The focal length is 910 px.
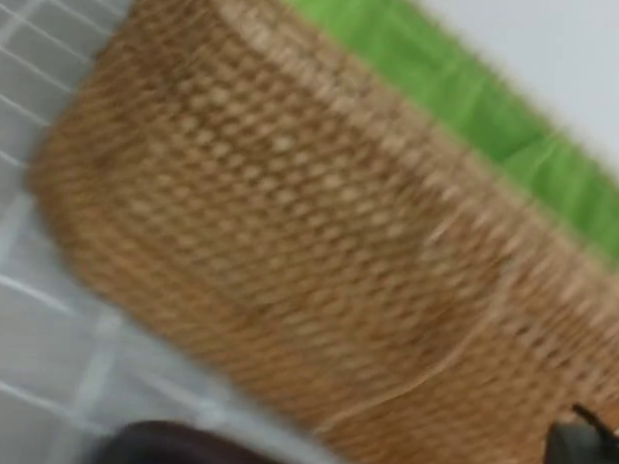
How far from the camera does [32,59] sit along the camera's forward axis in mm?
463

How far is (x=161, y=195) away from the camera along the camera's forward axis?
0.326 meters

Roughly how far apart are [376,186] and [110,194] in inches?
3.75

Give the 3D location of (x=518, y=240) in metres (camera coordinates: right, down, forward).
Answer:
(0.075, 0.003, 0.325)

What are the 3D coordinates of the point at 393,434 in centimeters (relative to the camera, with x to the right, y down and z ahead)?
(3.3, 7.8, 35.0)

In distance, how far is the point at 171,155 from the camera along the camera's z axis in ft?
1.051

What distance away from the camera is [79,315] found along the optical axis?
0.345 metres

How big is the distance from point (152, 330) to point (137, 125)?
7.9 cm

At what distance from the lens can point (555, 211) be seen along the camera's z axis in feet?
1.533

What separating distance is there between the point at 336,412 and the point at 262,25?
0.480ft

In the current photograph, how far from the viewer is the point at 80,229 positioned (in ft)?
1.106

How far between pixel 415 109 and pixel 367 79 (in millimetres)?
20

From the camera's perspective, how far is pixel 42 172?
35.4 centimetres

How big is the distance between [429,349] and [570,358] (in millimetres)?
52

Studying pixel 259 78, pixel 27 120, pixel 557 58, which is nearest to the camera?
pixel 259 78

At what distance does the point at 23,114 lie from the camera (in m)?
0.420

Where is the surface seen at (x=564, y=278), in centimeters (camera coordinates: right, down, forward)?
(9.2, 1.7, 32.7)

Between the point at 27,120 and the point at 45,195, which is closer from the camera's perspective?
the point at 45,195

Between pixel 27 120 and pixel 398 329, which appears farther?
pixel 27 120

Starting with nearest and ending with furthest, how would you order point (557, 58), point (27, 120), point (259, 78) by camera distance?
point (259, 78) → point (27, 120) → point (557, 58)

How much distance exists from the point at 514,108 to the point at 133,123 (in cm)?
21.2

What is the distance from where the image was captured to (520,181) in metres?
0.467

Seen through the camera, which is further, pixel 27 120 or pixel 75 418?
pixel 27 120
